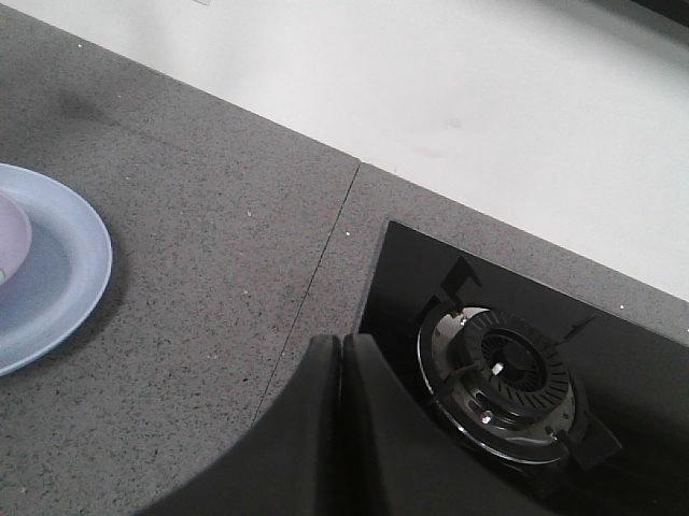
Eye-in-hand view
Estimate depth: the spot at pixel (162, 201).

Its depth is about 0.556 m.

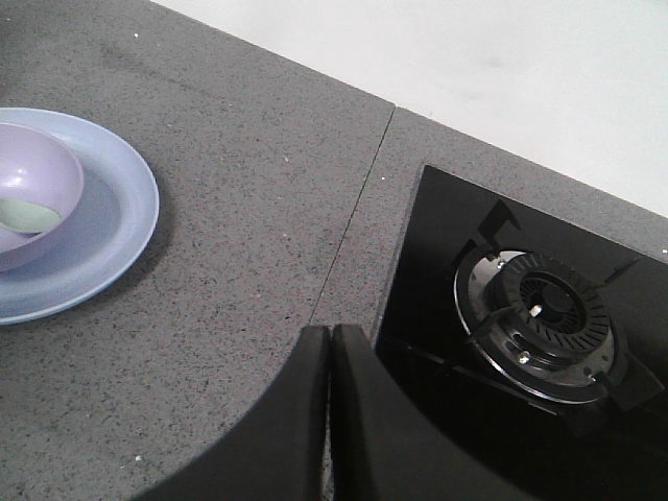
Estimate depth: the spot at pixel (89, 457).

Its depth is about 0.339 m.

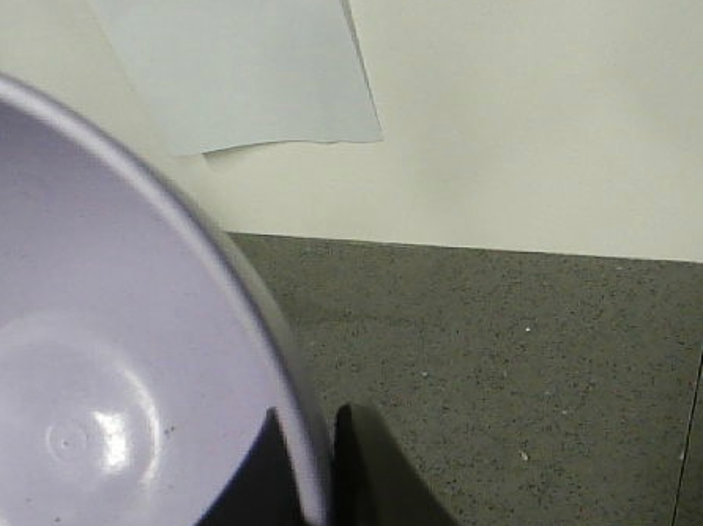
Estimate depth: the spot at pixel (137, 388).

Its depth is about 0.140 m.

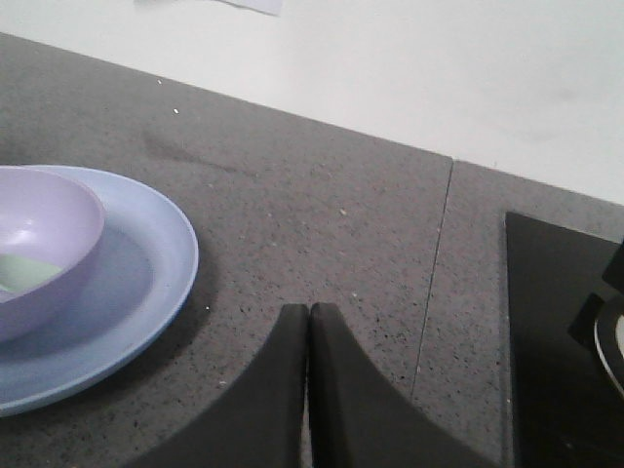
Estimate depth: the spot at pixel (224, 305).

Its depth is about 0.340 m.

